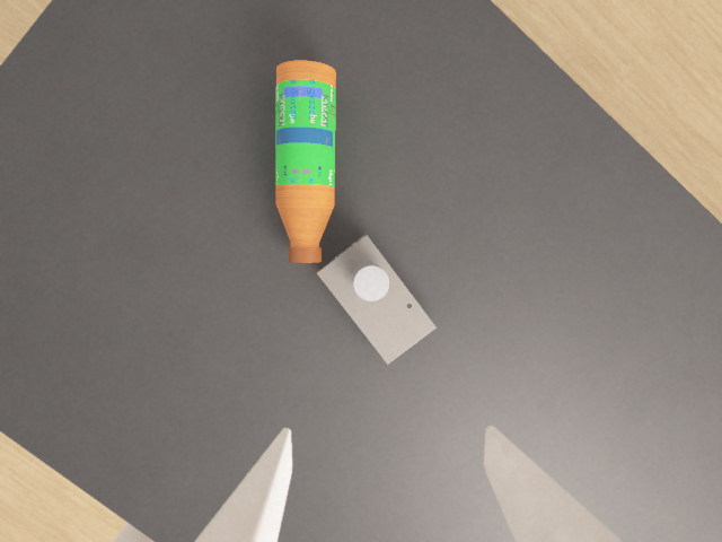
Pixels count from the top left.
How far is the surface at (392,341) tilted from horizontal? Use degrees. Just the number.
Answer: 0
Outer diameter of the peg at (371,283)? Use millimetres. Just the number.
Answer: 29
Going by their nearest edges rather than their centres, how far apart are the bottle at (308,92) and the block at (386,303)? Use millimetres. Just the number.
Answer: 6
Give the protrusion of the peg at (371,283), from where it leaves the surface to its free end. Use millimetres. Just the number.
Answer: 49
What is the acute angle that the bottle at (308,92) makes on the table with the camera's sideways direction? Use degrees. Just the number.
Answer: 89
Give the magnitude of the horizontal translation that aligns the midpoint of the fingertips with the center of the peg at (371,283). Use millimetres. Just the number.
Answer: 28
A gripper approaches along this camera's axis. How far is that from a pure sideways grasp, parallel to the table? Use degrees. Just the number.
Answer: 84
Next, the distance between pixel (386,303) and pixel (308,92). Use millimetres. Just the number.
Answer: 195
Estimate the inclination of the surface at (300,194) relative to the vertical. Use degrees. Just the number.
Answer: 85
